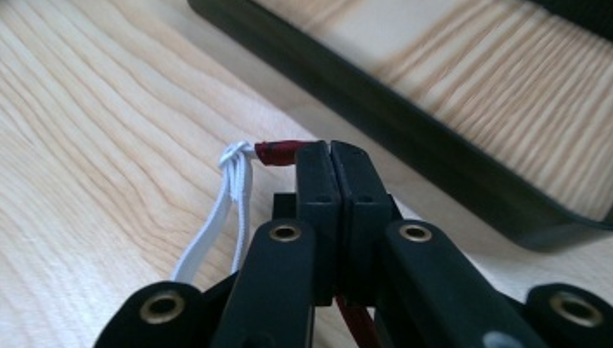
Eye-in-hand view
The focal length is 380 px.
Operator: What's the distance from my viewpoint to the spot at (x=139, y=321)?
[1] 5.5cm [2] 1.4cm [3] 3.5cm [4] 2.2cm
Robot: [1] 5.5cm
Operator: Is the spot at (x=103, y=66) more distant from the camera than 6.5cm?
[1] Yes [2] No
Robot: [1] Yes
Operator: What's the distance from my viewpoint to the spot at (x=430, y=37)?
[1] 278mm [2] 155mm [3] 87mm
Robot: [2] 155mm
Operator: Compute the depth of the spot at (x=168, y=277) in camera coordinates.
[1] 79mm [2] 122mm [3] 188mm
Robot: [2] 122mm
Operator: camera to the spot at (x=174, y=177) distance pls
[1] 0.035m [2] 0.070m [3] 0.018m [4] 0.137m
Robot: [4] 0.137m
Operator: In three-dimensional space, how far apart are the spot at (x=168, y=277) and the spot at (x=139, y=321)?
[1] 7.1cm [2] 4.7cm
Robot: [1] 7.1cm
